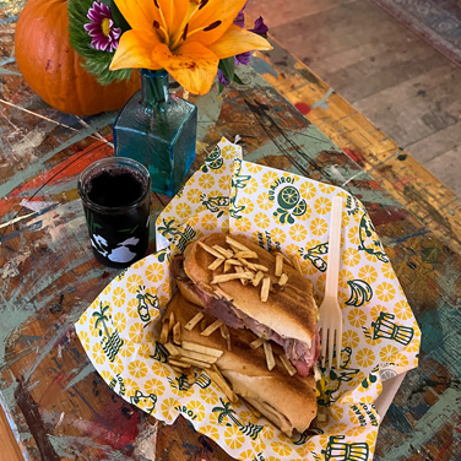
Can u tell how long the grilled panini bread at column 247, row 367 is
0.156 m.
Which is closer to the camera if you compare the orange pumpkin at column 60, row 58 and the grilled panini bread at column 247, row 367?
The grilled panini bread.
